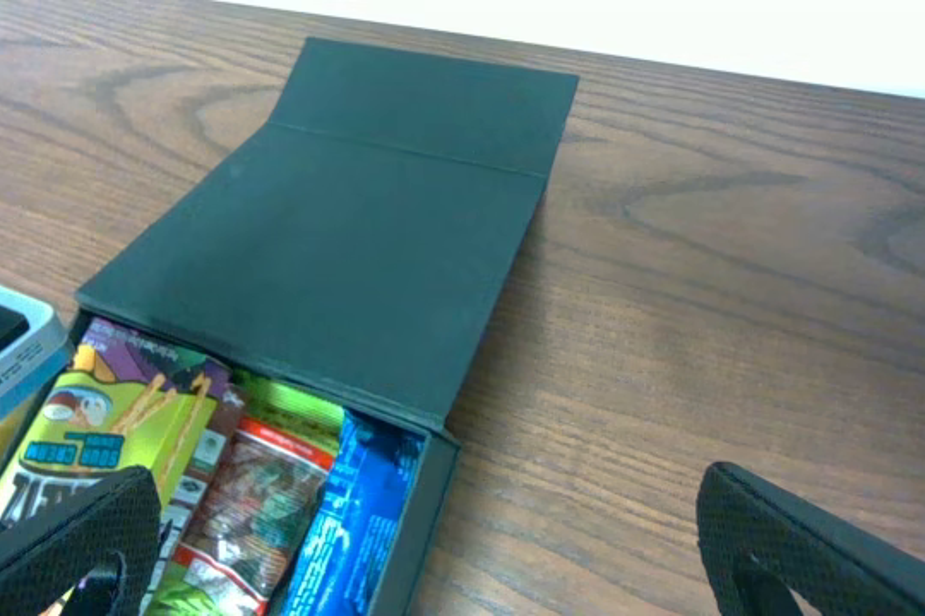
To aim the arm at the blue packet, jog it 3.2 centimeters left and 13.2 centimeters down.
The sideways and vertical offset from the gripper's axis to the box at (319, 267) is 5.4 centimeters left and 3.2 centimeters down.
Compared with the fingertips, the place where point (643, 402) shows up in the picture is higher.
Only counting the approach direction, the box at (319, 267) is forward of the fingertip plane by 20.0 centimeters.
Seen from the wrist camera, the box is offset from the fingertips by 5.4 centimeters left.
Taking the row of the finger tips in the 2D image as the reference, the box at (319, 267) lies above it.
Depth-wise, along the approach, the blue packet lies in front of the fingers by 12.1 centimeters.
